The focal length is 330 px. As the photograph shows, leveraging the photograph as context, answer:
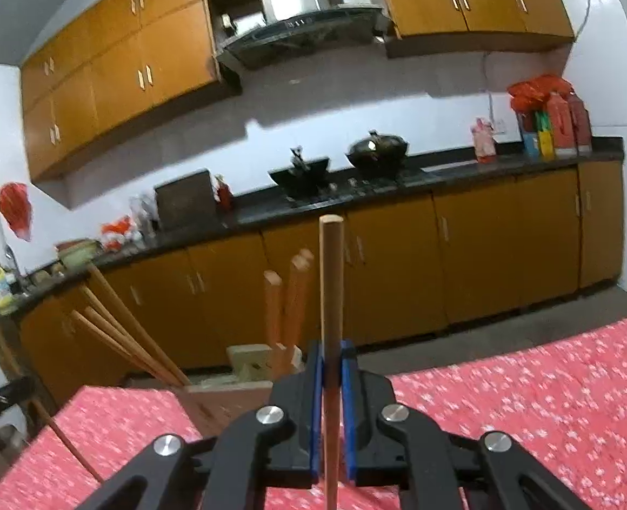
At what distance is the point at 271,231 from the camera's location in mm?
1437

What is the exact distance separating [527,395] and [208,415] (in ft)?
1.236

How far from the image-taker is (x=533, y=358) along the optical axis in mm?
386

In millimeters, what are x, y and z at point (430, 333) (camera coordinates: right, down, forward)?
(585, 391, 1562)

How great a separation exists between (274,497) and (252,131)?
191.3 cm

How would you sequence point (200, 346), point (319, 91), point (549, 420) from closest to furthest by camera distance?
1. point (549, 420)
2. point (200, 346)
3. point (319, 91)

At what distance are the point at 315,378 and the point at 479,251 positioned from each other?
148.8 cm

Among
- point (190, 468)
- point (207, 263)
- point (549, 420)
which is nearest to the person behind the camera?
point (190, 468)

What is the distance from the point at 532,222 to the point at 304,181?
1.114 m

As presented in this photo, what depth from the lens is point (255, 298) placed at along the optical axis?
1531 millimetres

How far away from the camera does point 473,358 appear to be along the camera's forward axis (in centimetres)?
129.6

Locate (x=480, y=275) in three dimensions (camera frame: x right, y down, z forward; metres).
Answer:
(0.773, 0.088, 1.405)

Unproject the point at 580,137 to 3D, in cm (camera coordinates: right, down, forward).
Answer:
(149.0, -68.8, 133.5)

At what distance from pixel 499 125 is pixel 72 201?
3.124 m

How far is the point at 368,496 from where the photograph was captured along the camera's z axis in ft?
0.876

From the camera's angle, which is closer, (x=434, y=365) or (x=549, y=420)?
(x=549, y=420)

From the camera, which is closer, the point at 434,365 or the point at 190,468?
the point at 190,468

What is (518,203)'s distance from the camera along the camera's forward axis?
4.243 ft

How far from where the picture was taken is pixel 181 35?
4.583ft

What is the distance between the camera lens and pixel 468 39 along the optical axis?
54.57 inches

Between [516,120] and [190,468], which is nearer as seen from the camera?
[190,468]

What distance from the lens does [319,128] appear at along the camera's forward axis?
6.041 feet

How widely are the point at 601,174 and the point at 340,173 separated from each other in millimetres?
1491
